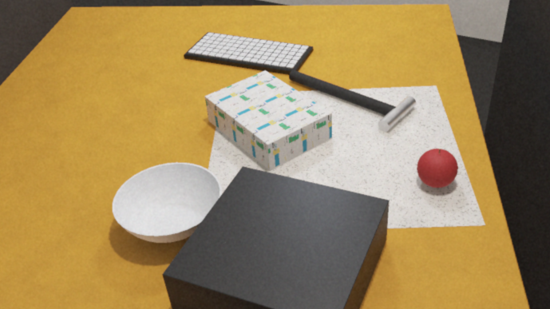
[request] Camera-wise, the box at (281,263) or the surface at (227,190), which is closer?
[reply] the box at (281,263)
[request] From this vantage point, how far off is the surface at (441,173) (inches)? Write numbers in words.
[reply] forty inches
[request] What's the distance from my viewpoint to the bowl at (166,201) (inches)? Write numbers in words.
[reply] forty-two inches
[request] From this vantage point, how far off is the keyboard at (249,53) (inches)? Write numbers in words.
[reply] fifty-eight inches
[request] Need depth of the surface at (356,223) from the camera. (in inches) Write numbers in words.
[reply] thirty-four inches
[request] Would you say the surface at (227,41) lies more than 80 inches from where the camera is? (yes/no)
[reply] no
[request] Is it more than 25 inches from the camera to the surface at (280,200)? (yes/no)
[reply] yes
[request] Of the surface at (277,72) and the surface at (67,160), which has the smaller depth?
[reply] the surface at (67,160)
